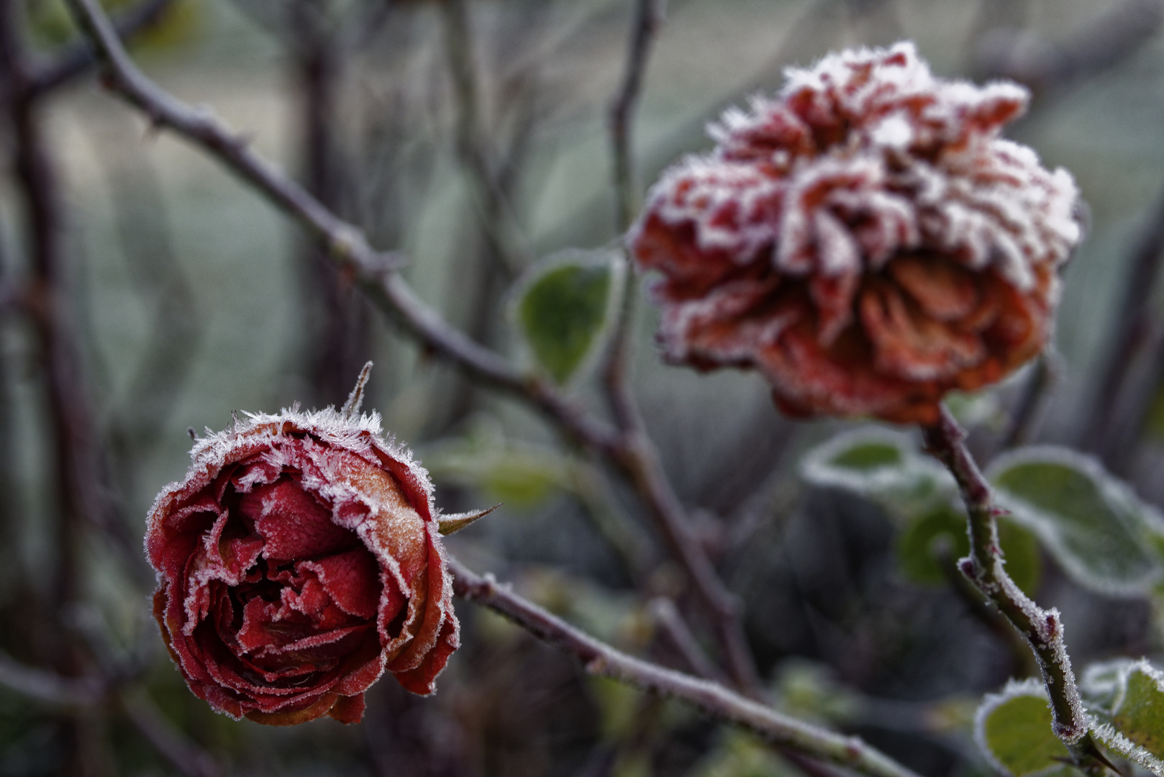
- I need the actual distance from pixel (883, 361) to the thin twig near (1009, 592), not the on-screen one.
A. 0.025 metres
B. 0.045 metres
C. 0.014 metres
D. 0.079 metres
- B. 0.045 metres
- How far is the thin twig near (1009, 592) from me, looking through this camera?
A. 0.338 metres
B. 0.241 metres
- B. 0.241 metres
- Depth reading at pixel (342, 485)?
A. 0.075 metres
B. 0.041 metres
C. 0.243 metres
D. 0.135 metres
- C. 0.243 metres
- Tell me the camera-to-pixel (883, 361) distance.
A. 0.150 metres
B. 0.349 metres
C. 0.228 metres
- C. 0.228 metres
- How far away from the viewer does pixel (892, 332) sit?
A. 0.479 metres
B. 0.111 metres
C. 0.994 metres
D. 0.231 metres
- D. 0.231 metres
